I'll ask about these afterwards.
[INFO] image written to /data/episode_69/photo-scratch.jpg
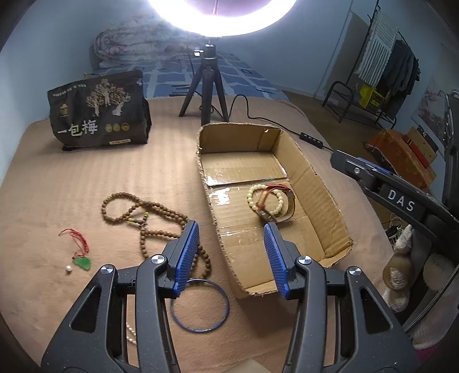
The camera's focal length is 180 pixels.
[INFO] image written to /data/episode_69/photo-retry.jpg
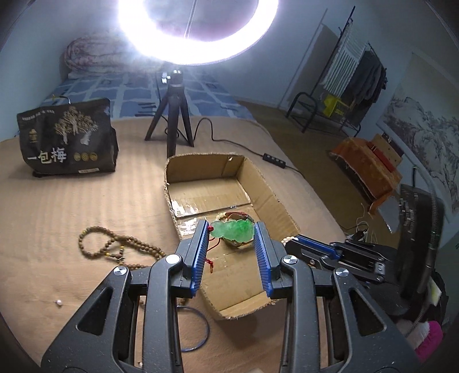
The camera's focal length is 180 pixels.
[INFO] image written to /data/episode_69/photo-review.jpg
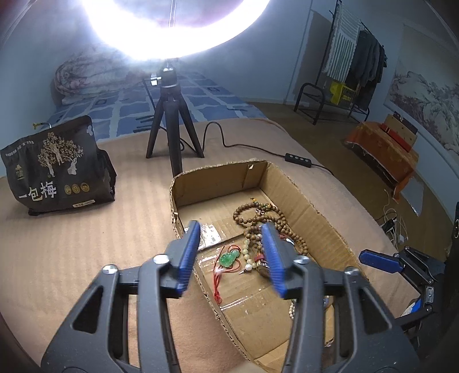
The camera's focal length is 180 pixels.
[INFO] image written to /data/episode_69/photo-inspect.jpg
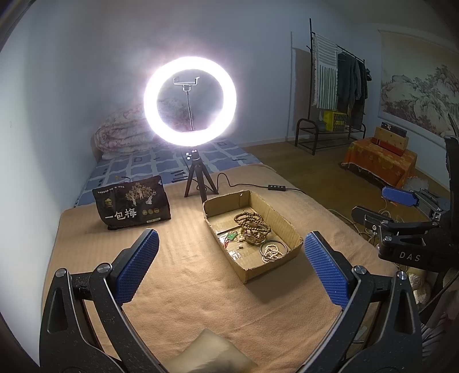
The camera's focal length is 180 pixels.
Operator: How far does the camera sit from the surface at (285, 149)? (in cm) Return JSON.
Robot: {"estimate_cm": 203.9}
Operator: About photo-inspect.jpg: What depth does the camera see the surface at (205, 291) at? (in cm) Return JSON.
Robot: {"estimate_cm": 32.8}
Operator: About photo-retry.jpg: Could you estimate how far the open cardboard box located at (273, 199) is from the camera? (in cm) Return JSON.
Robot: {"estimate_cm": 31.1}
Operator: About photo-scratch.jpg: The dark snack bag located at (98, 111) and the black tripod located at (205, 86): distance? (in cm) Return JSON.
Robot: {"estimate_cm": 21.8}
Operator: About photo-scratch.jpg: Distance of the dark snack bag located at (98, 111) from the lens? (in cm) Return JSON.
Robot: {"estimate_cm": 24.8}
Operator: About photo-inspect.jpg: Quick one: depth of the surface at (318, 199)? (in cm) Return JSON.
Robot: {"estimate_cm": 115.1}
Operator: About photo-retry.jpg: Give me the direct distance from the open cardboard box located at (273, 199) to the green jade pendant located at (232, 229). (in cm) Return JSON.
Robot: {"estimate_cm": 20.1}
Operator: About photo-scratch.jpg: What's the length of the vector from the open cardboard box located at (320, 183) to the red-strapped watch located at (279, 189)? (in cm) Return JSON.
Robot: {"estimate_cm": 6.9}
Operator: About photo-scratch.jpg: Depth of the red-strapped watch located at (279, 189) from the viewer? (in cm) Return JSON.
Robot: {"estimate_cm": 27.2}
